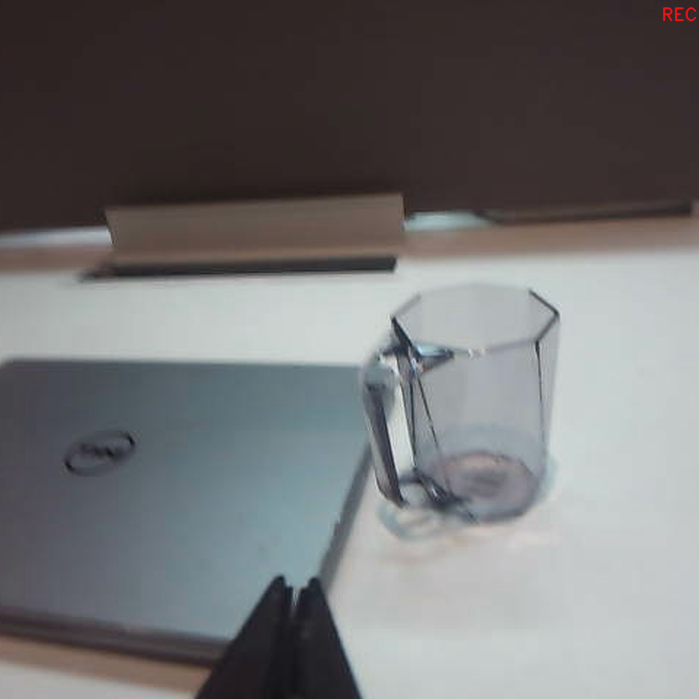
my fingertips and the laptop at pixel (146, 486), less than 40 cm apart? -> yes
